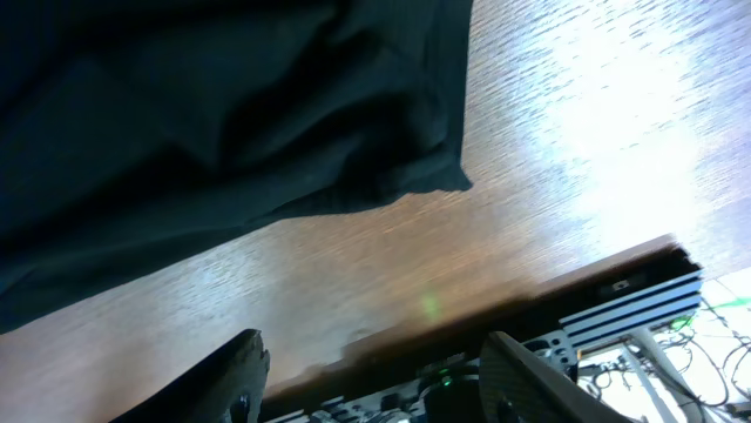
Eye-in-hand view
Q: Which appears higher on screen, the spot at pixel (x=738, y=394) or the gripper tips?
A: The gripper tips are higher in the picture.
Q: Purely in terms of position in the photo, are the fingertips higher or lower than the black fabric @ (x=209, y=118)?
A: In the photo, the fingertips appear lower than the black fabric @ (x=209, y=118).
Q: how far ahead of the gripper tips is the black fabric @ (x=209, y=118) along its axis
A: Estimated 10.0 cm.
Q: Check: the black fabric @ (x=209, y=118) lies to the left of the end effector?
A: Yes
